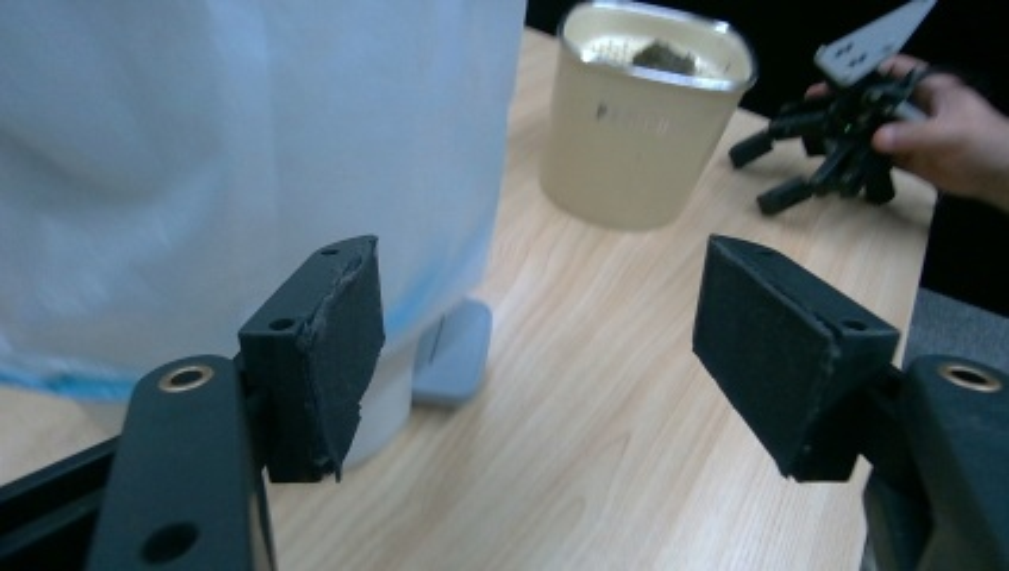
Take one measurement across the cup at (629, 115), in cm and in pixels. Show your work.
Actual size: about 12.5 cm
Opposite edges: (553, 106), (725, 128)
Size in pixels = sqrt((725 - 553)^2 + (128 - 106)^2) = 173 px
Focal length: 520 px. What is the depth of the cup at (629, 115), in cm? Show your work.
Distance from the camera = focal length * actual size / size in pixels = 520 * 12.5 / 173 = 37.6 cm
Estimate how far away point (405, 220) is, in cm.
16.4
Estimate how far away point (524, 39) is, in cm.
69.5
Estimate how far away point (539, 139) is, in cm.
51.6
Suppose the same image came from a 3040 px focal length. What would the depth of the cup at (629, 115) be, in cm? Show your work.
Distance from the camera = focal length * actual size / size in pixels = 3040 * 12.5 / 173 = 219.7 cm
